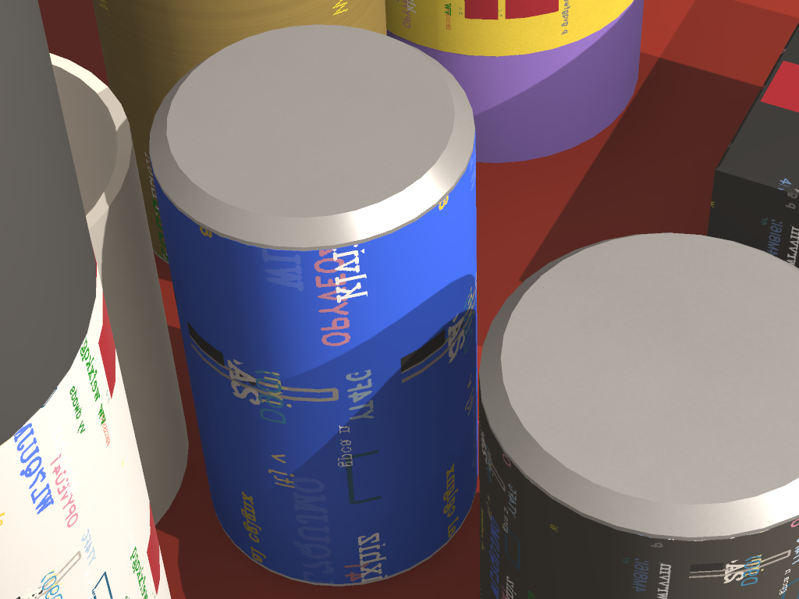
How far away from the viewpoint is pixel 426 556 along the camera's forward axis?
17.49 inches

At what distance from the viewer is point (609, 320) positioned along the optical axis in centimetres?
35.3

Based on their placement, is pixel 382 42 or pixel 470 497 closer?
pixel 382 42

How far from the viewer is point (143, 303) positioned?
0.418 meters

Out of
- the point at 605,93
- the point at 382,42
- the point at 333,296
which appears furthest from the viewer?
the point at 605,93

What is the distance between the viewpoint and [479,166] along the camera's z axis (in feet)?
1.781

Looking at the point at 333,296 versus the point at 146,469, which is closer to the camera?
the point at 333,296

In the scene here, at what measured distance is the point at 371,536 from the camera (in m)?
0.428

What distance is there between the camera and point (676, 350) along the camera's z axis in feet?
1.139

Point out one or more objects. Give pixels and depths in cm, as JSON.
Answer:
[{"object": "can", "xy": [326, 295], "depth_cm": 36.8}]

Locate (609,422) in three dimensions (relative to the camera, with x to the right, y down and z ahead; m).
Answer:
(0.038, 0.022, 0.336)

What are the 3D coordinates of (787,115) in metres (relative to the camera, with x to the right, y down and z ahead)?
(0.090, -0.043, 0.436)

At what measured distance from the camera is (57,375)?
28.6cm

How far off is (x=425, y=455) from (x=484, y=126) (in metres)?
0.145

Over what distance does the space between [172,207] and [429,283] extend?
54mm

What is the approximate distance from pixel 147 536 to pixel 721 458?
0.345ft

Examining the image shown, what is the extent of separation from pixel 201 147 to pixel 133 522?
8.0 centimetres

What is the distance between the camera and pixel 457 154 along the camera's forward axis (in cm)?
37.1
